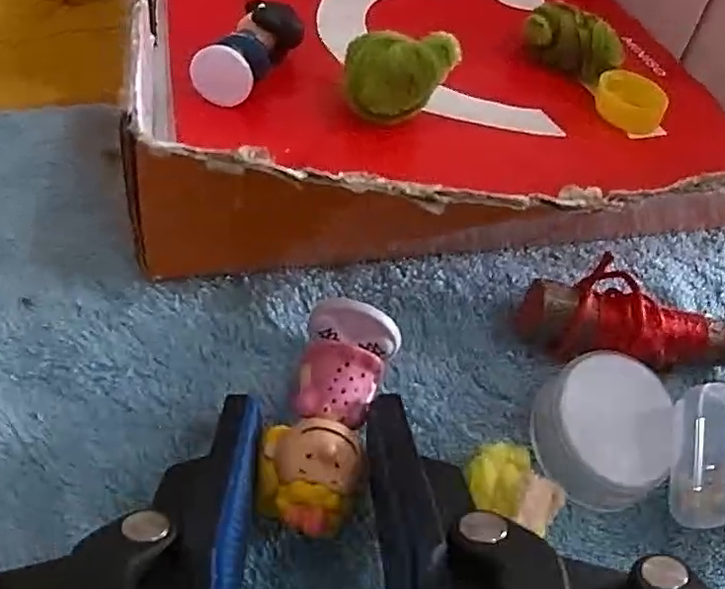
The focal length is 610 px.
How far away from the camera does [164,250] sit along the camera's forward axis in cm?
13.6

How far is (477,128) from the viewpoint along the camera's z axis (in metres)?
0.201

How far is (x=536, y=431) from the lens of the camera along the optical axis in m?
0.138

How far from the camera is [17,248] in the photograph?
0.142 metres

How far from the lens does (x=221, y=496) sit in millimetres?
88

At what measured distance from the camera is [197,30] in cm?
21.4

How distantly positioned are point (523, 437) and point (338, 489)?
5.3cm

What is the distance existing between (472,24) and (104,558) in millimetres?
259

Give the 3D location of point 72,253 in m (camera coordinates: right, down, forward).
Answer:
(-0.075, -0.010, 0.145)

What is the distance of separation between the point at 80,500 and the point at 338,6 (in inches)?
8.66

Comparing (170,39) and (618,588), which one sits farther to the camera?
(170,39)

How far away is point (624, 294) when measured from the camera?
15.1 centimetres

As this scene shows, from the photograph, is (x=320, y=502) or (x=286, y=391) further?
(x=286, y=391)

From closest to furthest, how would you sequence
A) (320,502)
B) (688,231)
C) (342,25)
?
(320,502), (688,231), (342,25)

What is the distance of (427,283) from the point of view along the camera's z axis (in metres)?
0.159

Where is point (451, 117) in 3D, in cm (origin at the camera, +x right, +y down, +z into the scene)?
(3.2, -6.1, 20.3)

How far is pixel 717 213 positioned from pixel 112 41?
24.1 cm

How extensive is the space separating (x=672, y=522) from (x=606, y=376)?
43 millimetres

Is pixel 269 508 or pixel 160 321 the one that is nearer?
pixel 269 508

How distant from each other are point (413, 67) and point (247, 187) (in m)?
0.083

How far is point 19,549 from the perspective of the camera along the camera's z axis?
0.330 ft

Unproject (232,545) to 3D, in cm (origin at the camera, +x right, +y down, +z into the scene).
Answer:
(-1.8, 3.6, 8.1)

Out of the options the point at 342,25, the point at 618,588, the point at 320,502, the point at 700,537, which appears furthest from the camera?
the point at 342,25
